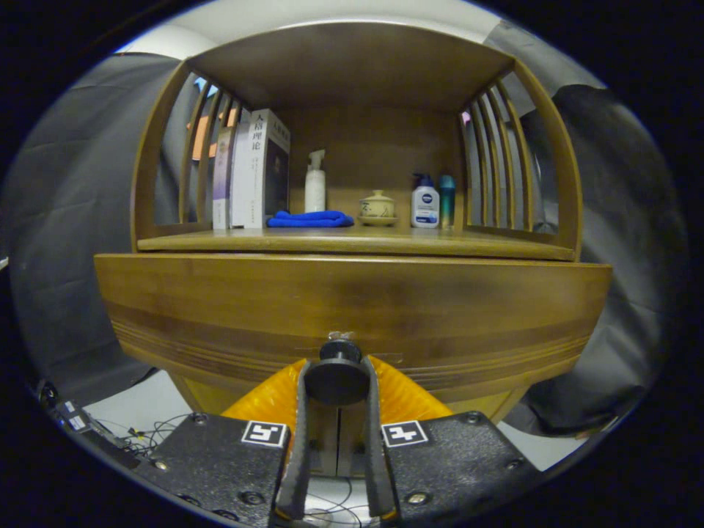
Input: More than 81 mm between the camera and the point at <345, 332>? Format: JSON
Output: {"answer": true}
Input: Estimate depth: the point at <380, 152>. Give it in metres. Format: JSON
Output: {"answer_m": 0.586}
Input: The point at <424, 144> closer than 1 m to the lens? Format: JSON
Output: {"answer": true}
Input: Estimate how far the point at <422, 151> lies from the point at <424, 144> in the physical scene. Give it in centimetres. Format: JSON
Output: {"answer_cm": 3.1}
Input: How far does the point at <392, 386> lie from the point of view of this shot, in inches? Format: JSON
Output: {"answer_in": 4.0}
